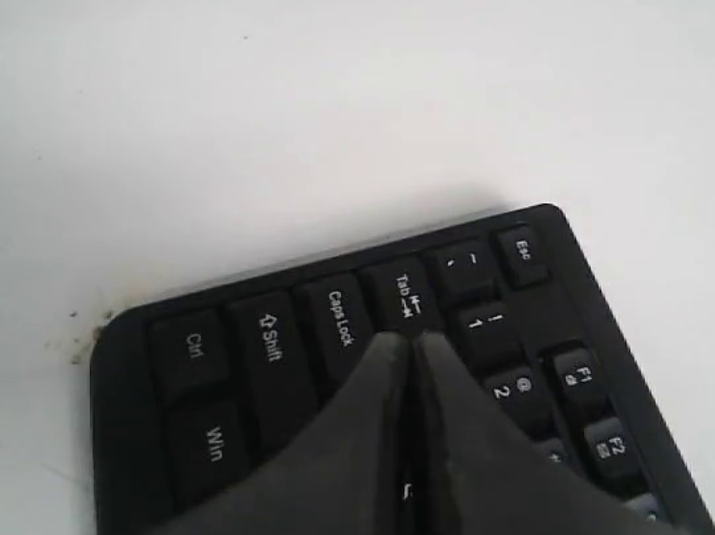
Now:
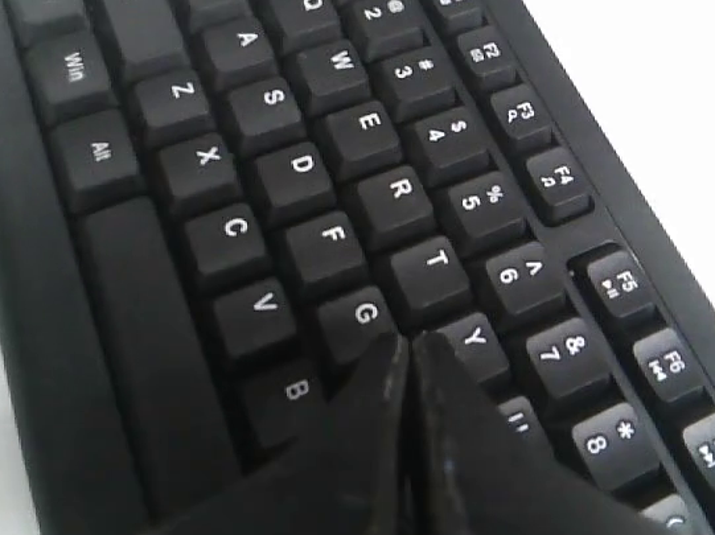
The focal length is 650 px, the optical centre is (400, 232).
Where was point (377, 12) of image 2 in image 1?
[507, 393]
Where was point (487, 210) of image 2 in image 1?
out of view
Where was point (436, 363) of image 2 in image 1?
on the gripper
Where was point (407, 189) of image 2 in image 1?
out of view
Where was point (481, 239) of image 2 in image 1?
out of view
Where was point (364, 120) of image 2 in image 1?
hidden
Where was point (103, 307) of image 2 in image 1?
out of view
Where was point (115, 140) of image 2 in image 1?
out of view
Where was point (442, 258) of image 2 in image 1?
out of view
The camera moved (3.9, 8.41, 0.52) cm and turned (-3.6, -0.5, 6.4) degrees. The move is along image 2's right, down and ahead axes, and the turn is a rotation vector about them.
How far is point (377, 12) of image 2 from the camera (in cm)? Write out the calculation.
Match in image 1: (507, 393)
Lens distortion: small
Corrected for the turn = (507, 393) rotated by (3.6, 0.5, -6.4) degrees = (526, 338)
Shift in y = 338 - 12 = 326 px
Pixels from centre = 338 - 232 = 106 px
Depth = (focal length × move down - pixels from centre × move ahead) / shift = (650 × 8.41 - 106 × 0.52) / 326 = (5466.5 - 55.12) / 326 = 5411.38 / 326 = 16.6 cm
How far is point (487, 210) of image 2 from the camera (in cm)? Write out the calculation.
Match in image 1: out of view, so can't triangulate
Estimated depth ≈ 14.8 cm
